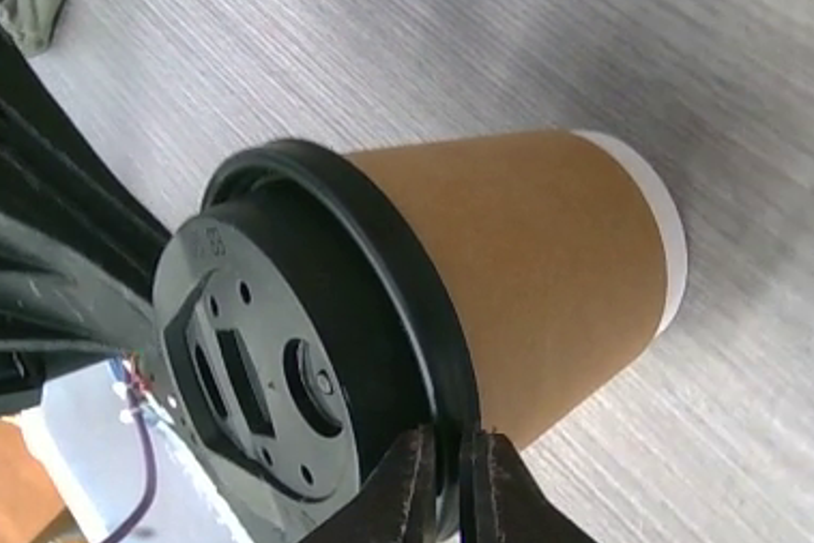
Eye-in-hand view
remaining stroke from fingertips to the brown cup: 45 millimeters.
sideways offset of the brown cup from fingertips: 18 millimeters to the right.
